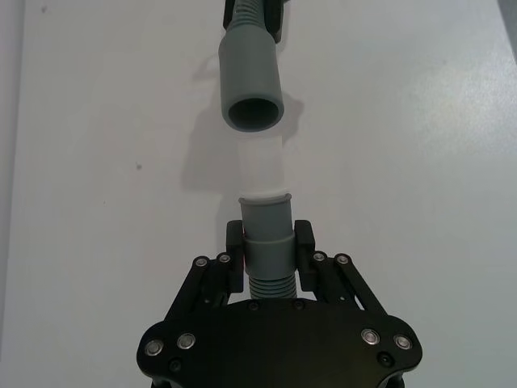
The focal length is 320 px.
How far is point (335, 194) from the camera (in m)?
0.253
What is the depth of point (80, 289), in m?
0.305
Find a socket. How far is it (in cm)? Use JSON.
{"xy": [253, 85], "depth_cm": 12.9}
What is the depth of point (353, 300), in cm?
12.3
